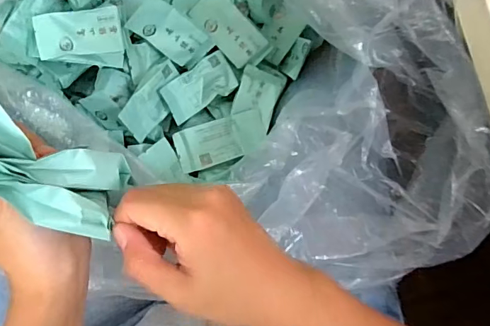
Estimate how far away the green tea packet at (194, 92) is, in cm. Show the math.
Edges: (168, 107), (231, 67)
Real size ≈ 10.0 cm
Size in pixels = √((231 − 168)² + (107 − 67)²) = 75 px
Focal length ≈ 430 px
Distance from the camera = focal length × real size ÷ size in pixels = 430 × 10.0 ÷ 75 = 57.3 cm
